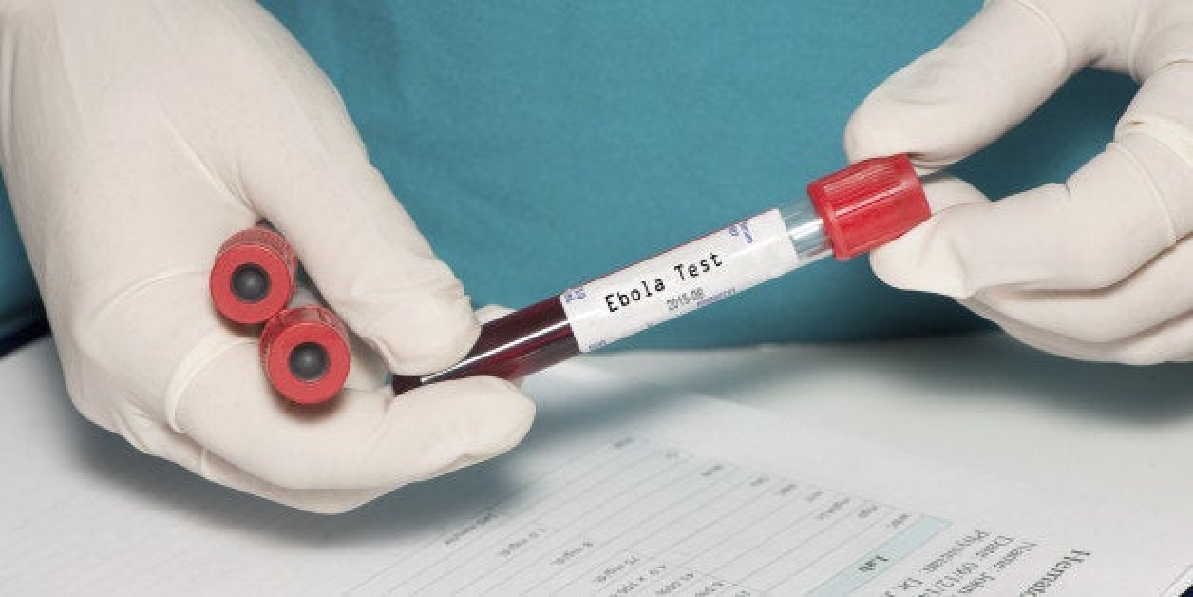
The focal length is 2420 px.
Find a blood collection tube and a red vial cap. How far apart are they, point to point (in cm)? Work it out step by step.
Blood collection tube: pixel (700, 270), depth ≈ 45.9 cm
Red vial cap: pixel (869, 204), depth ≈ 45.1 cm
Difference in the image plane ≈ 3.4 cm
Depth difference = 45.9 − 45.1 = 0.8 cm
Total distance = √(difference in the image plane² + depth difference²) = √(3.4² + 0.8²) = 3.5 cm
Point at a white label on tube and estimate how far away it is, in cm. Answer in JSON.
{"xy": [679, 280], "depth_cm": 45.9}
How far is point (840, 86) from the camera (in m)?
0.516
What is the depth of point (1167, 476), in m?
0.488
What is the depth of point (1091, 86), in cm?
51.5
